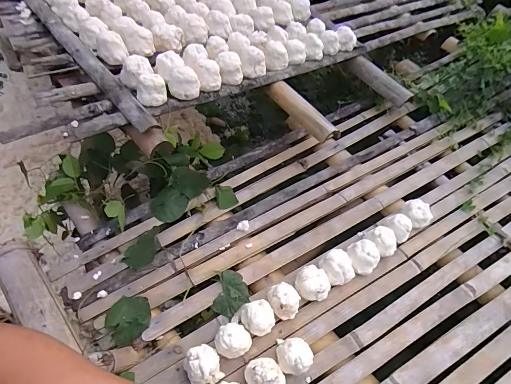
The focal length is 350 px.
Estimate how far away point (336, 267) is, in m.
0.767
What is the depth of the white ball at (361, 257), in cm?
81.7
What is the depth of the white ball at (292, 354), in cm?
69.2
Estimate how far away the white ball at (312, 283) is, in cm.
77.7
